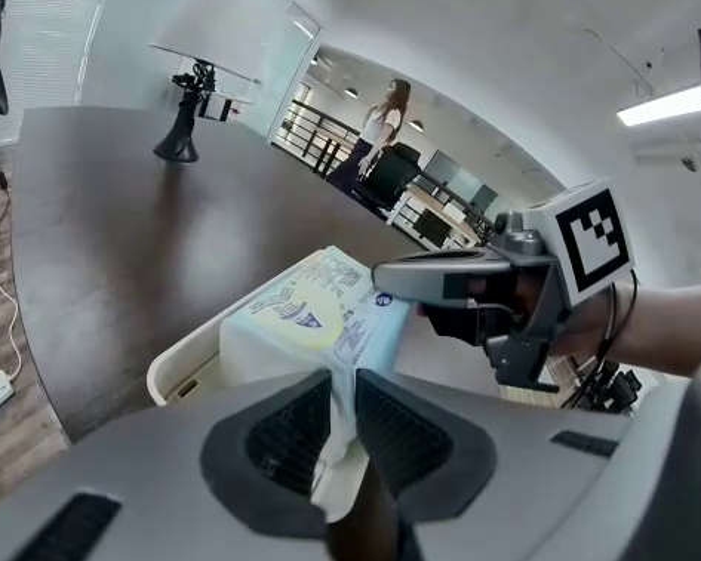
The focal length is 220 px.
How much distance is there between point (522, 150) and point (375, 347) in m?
3.716

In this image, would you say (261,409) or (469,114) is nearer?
(261,409)

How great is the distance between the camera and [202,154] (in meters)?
0.416

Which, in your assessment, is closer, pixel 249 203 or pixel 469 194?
pixel 249 203

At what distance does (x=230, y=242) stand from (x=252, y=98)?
3.746 m

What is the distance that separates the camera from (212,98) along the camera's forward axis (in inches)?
74.28

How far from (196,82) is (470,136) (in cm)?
469.2

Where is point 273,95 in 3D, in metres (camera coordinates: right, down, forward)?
(-1.228, -2.970, 2.800)

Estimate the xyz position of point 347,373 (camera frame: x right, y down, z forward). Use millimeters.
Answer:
(-1, 49, 114)

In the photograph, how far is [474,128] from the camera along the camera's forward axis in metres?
3.336

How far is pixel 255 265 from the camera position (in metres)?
0.271

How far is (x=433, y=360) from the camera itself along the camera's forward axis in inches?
12.12

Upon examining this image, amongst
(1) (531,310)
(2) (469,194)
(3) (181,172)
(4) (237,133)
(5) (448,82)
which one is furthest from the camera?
(2) (469,194)

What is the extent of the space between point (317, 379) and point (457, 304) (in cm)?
11.0

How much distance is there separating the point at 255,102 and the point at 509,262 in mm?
4028

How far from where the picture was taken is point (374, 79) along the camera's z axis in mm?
3543

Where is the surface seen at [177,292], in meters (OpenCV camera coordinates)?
(-0.168, 0.014, 0.184)

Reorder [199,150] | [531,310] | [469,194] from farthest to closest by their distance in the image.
1. [469,194]
2. [199,150]
3. [531,310]

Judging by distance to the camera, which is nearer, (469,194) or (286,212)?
(286,212)

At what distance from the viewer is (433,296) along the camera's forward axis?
15.9 centimetres

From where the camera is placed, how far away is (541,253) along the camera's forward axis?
5.09 inches

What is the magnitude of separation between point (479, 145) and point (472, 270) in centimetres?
478.3

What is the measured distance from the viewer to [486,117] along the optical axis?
91.22 inches
